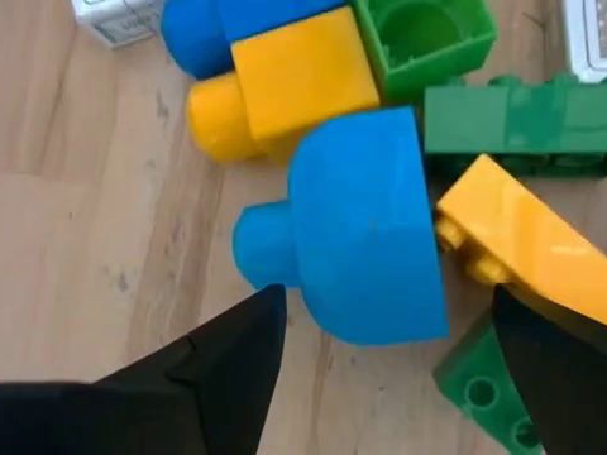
Q: If this photo were flipped top-to-bottom, which side of the blue plastic brick seen at <338, 242> would the green brick seen at <565, 128> be on: left or right?
A: Right
Q: If x increases rightward in the image, is the image x of the blue plastic brick seen at <338, 242> minus the image x of the green brick seen at <565, 128> positive or negative?
A: Negative
